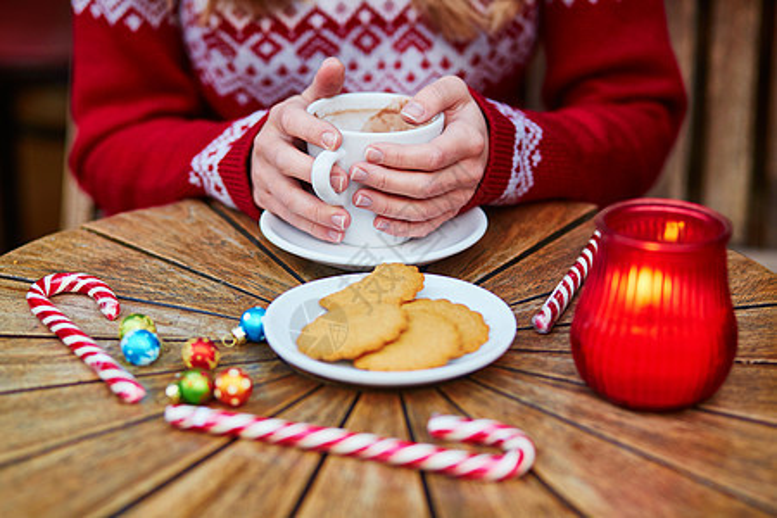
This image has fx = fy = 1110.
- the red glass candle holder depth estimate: 56.8 cm
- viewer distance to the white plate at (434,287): 69.1 cm
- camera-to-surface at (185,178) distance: 87.7 cm
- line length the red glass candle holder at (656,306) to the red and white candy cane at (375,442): 16.0 cm
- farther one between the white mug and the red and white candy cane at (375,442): the white mug
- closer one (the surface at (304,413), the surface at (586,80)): the surface at (304,413)
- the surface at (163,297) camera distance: 70.3 cm
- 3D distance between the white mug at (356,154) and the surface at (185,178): 21.1 cm
